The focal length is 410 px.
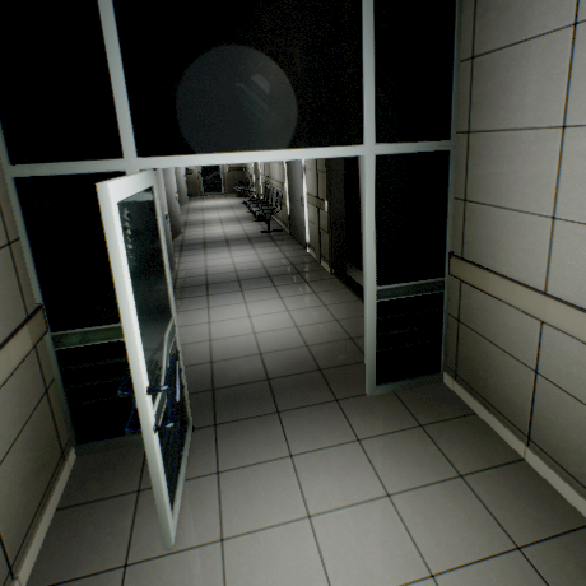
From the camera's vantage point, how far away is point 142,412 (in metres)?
2.08

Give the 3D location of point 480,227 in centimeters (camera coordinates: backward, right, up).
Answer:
(-282, 134, 48)

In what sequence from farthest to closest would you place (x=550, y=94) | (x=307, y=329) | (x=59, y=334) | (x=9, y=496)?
(x=307, y=329) → (x=59, y=334) → (x=9, y=496) → (x=550, y=94)

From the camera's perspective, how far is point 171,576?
7.41 ft

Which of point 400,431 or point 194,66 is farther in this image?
point 400,431

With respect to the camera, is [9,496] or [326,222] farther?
[326,222]

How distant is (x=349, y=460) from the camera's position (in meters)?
2.89

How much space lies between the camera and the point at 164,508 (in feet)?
7.55

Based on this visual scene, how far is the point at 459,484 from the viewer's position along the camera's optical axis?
2628mm

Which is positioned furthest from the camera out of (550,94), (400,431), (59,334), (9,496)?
(400,431)

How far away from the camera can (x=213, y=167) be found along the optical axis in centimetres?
1782

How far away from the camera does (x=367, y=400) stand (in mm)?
3479

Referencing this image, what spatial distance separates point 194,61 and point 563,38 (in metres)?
2.06

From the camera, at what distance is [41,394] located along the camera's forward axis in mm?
2679

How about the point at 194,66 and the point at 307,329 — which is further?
the point at 307,329

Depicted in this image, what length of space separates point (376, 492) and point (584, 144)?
2286 mm

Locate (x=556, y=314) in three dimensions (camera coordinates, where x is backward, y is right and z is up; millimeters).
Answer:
(-2254, 1479, -107)

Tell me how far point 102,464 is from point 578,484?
9.96 feet

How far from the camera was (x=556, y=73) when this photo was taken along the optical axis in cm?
200

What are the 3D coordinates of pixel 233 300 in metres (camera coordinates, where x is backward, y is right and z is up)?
(-5.84, -0.82, -0.06)

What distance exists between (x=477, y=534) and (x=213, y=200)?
15508 mm

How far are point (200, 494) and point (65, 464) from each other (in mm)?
974

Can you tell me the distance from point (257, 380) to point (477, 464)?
1927mm
